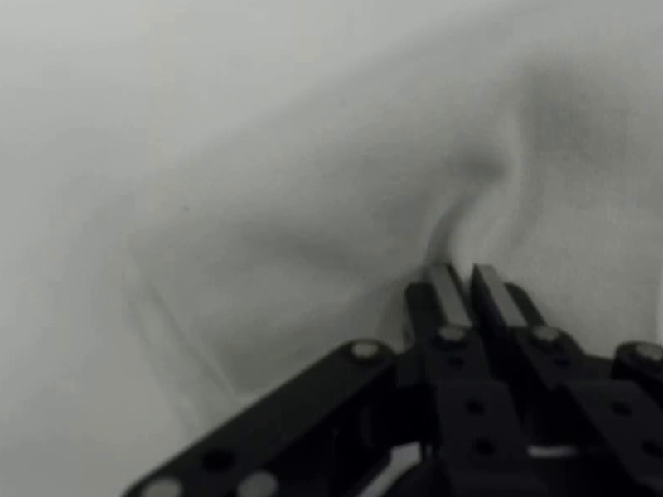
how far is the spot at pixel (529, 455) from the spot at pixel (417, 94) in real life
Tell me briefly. Estimated: 108 mm.
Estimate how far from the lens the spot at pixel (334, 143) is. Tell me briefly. Somewhere near 171 mm.
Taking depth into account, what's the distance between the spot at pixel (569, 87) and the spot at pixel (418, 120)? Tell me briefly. Roughly 41 mm.
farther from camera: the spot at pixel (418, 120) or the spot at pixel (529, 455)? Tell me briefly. The spot at pixel (418, 120), it's more distant.
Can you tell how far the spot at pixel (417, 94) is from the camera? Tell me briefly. Approximately 167 mm.
